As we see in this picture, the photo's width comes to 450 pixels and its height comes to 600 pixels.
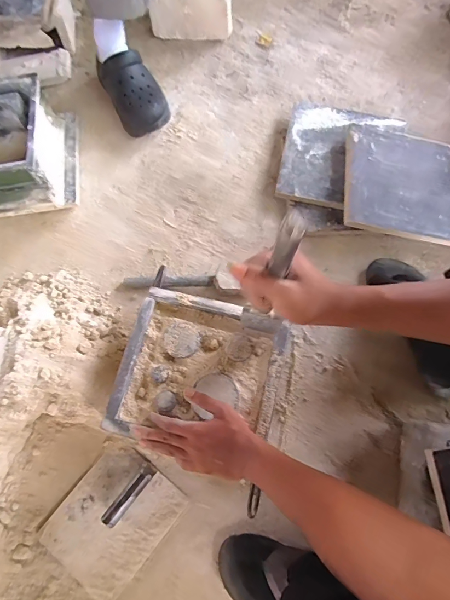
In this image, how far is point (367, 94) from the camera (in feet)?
2.875

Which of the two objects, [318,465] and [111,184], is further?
[111,184]

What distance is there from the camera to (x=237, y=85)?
869mm

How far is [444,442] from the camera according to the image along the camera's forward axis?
0.515m

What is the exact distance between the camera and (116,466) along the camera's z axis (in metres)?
0.590

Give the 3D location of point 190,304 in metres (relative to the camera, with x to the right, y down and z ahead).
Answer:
(-0.058, 0.010, 0.571)

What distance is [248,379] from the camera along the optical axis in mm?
539

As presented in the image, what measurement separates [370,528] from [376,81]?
3.147ft

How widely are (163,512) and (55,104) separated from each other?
0.895 meters

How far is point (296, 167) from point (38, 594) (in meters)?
0.904

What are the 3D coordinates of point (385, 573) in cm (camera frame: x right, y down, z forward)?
(10.8, 18.7, 23.3)

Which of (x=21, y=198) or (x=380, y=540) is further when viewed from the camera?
(x=21, y=198)

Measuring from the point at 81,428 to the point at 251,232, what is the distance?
50.4cm

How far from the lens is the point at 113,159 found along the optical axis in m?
0.796

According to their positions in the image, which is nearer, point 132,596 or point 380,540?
point 380,540

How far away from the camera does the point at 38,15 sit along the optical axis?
0.748 m

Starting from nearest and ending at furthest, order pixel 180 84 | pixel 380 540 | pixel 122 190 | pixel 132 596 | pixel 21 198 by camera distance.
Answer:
pixel 380 540
pixel 132 596
pixel 21 198
pixel 122 190
pixel 180 84

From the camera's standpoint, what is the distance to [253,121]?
838mm

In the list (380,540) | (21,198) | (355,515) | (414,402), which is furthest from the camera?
(21,198)

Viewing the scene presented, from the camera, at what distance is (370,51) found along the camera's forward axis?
3.024ft

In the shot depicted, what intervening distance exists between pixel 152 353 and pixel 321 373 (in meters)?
0.314

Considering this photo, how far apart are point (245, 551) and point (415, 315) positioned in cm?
44.9

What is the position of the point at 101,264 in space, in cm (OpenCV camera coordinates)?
(-25.9, -7.1, 72.8)
